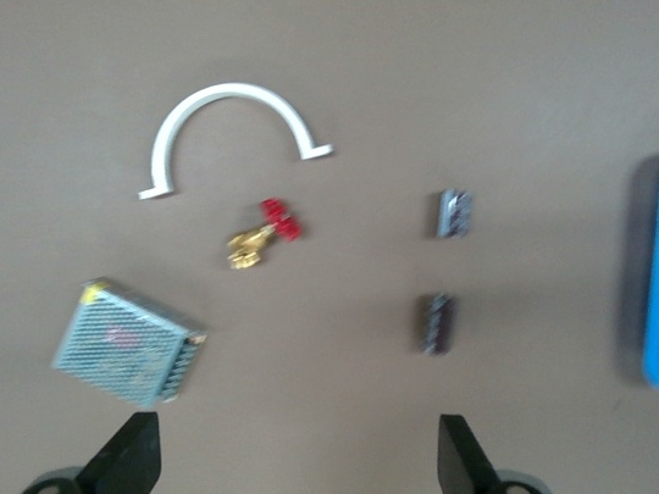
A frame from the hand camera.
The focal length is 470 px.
I'm checking: the spot at (200, 154) further than 31 inches from the camera? no
So how far away from us is the spot at (210, 259) in this picture? In inches, please. 20.5 inches
From this vantage point, how far off is the spot at (217, 233)? In inches, please. 20.3 inches
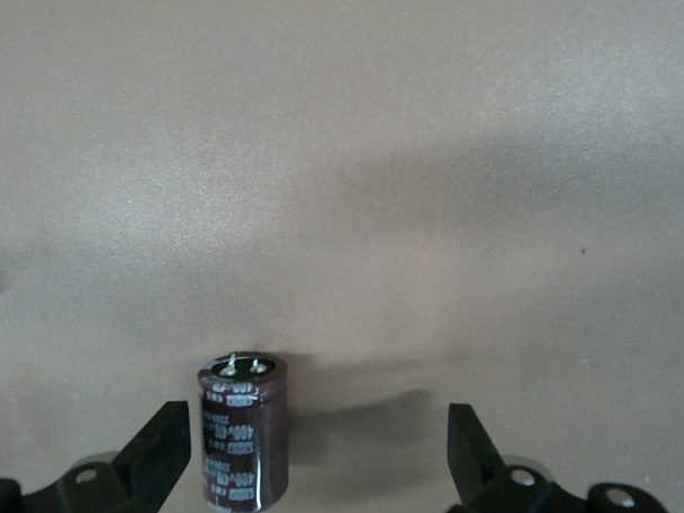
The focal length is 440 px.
I'm checking: the spot at (612, 266) further than 3 inches from the camera? yes
So how far away from us is the spot at (81, 350) in this picture? In inches, please. 6.7 inches
From this vantage point, how far off is the spot at (660, 469)? In inches, please. 6.2 inches
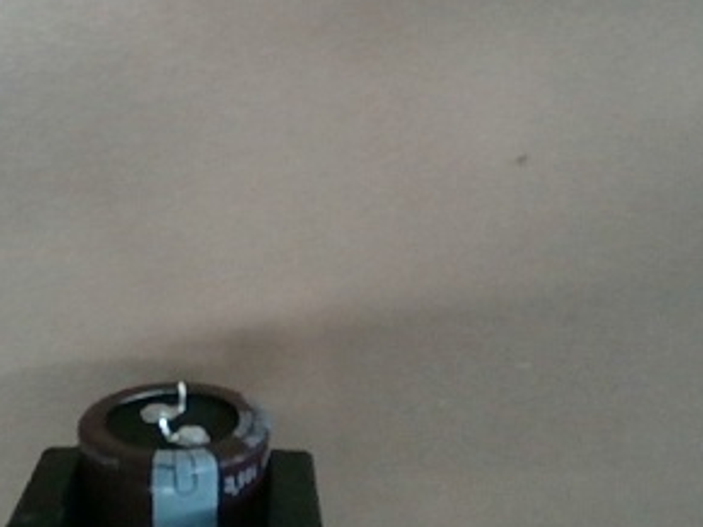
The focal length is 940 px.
I'm checking: the spot at (617, 100) further than 20 inches from the camera? no
So how far away from us is the spot at (692, 259) in this picture? In inches, please. 7.1 inches
From this vantage point, how far off is the spot at (170, 446)? In inches, please. 5.7 inches
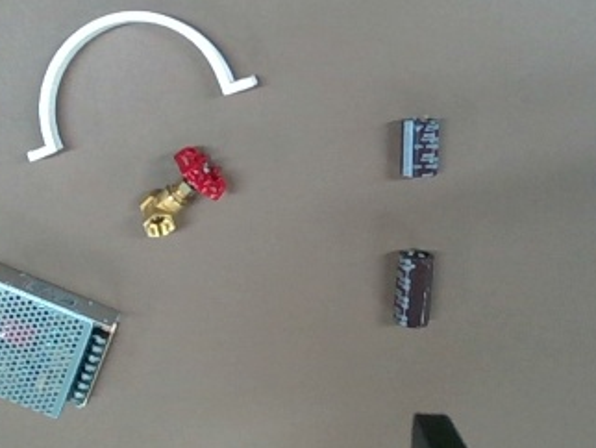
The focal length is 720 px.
I'm checking: the spot at (302, 4) further than 30 inches from the camera? no
So how far away from us is the spot at (202, 308) in this picture? In inches, please. 25.2 inches
From this vantage point, how far off is the spot at (506, 160)? In inches, please. 24.4 inches
